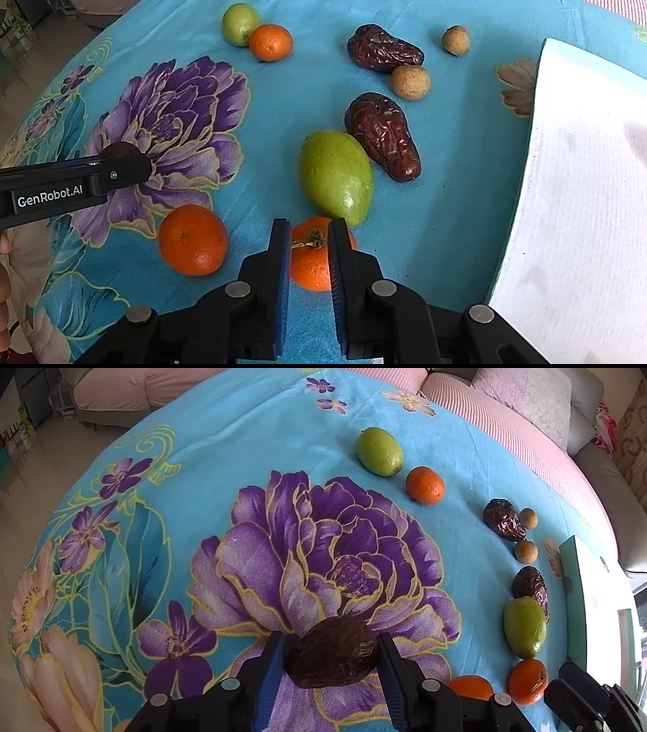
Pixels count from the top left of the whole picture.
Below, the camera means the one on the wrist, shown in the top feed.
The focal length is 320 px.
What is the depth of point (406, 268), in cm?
14.1
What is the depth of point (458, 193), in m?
0.158
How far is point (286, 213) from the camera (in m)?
0.172
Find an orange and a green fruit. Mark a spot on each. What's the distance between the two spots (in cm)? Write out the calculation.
Orange: pixel (314, 257), depth ≈ 13.1 cm
Green fruit: pixel (336, 176), depth ≈ 15.1 cm
Difference across the image ≈ 3.5 cm
Depth difference = 15.1 - 13.1 = 2.0 cm
Distance = √(difference across the image² + depth difference²) = √(3.5² + 2.0²) = 4.0 cm
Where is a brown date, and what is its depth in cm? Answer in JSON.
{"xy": [384, 135], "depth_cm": 16.5}
